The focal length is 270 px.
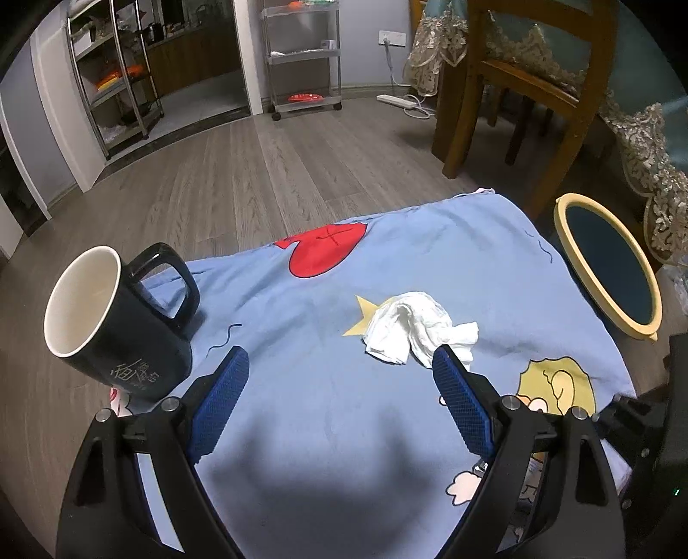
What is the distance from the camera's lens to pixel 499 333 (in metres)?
0.201

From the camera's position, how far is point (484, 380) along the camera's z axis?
0.081 meters

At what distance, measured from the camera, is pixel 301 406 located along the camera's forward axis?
176 millimetres

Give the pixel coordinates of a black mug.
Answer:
[107,318]

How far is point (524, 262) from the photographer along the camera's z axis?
9.57 inches

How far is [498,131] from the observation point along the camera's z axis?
1052mm

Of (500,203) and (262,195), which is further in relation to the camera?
(262,195)

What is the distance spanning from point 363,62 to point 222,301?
1.515m

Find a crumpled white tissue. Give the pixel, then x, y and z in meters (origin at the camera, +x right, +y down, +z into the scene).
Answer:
(415,326), at (0.056, 0.034, 0.193)

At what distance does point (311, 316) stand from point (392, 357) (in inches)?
2.84

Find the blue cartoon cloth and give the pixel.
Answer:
[326,413]

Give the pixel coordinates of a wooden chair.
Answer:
(529, 86)

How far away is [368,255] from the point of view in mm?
253

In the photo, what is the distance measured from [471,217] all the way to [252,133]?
3.444ft

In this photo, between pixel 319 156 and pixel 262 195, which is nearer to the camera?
pixel 262 195

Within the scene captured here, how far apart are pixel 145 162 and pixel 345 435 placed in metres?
1.447

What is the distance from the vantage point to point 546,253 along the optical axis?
0.806 feet

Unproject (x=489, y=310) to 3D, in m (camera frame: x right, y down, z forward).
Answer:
(0.136, 0.026, 0.216)

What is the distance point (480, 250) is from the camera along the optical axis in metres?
0.256

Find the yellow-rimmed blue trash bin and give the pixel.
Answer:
(606, 262)

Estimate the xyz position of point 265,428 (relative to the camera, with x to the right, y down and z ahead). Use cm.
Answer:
(-5.5, 10.6, 16.5)

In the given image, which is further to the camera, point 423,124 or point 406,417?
point 423,124
